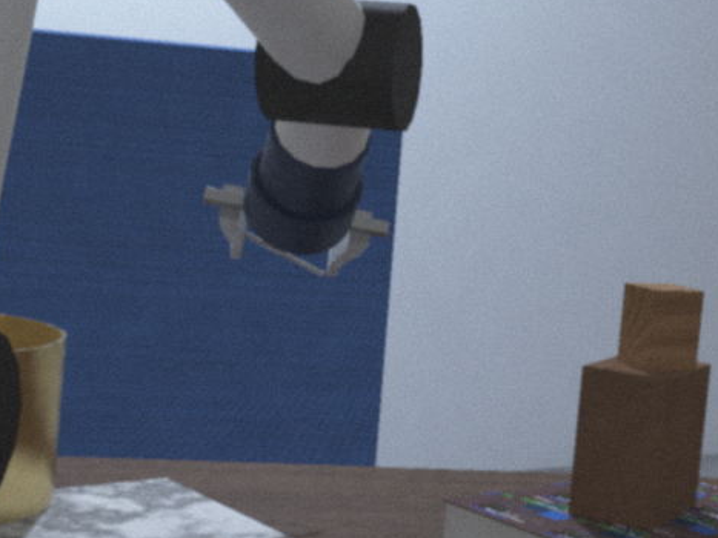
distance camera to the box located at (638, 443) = 0.86 metres.
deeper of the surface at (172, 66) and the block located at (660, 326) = The surface at (172, 66).
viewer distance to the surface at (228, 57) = 2.19 metres.
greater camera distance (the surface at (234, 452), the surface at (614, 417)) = The surface at (234, 452).
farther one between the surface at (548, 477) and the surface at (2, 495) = The surface at (548, 477).
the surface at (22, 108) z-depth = 2.15 metres.
